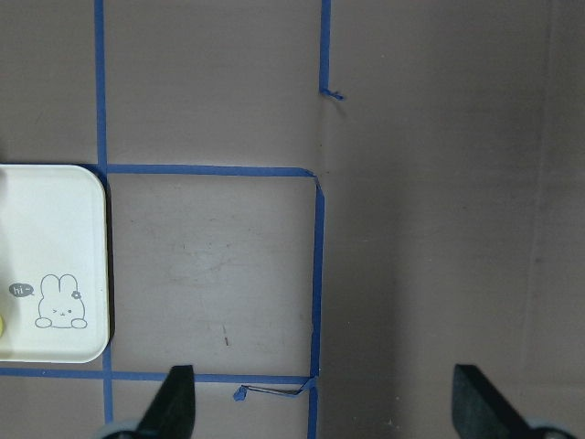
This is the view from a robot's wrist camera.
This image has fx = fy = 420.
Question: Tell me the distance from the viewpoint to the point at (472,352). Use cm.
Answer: ~48.3 cm

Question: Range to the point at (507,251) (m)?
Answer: ~0.470 m

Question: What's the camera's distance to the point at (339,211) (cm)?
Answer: ~46.7 cm

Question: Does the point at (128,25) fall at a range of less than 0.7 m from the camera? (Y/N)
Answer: Y

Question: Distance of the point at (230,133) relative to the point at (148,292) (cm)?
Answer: ~20.2 cm

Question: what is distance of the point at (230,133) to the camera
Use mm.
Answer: ~459 mm

